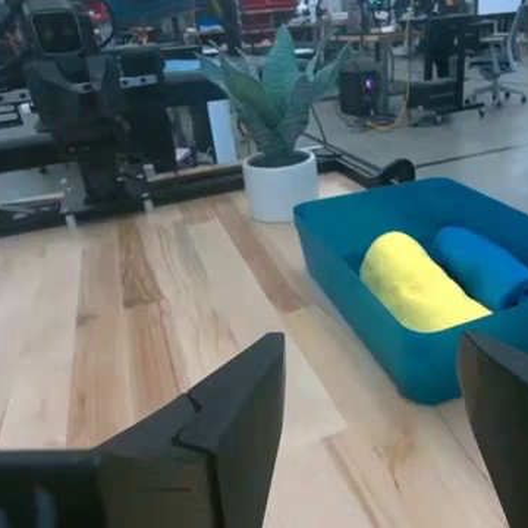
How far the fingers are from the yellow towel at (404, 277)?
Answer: 0.285 meters.
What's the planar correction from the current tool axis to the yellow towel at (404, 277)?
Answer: 0.055 meters right / 0.090 meters down.
